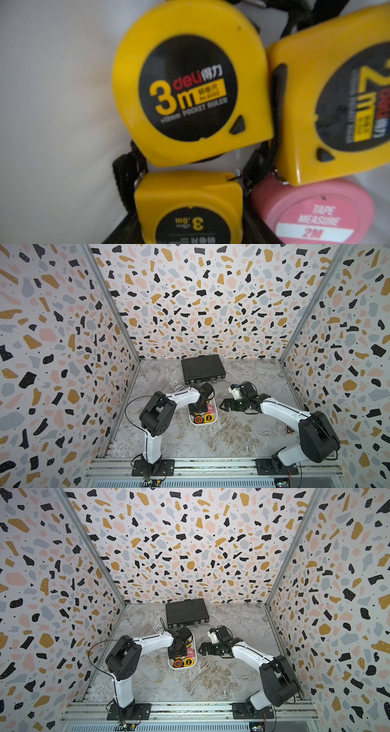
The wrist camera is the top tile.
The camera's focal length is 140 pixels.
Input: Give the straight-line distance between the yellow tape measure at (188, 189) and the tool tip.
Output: 35 mm from the fingertips.
